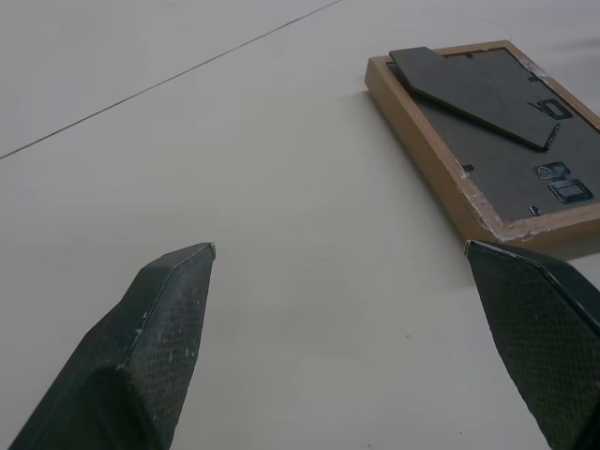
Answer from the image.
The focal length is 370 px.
Q1. distance camera point (x=441, y=145)
[A] 8.5 cm
[B] 21.1 cm
[C] 33.2 cm
[D] 13.4 cm
A1. B

Q2. the depth at point (x=534, y=376)?
[A] 10.5 cm
[B] 4.9 cm
[C] 3.4 cm
[D] 7.2 cm
A2. D

Q3. Work out how far point (x=463, y=134) is from point (x=534, y=376).
[A] 17.9 cm
[B] 34.2 cm
A3. A

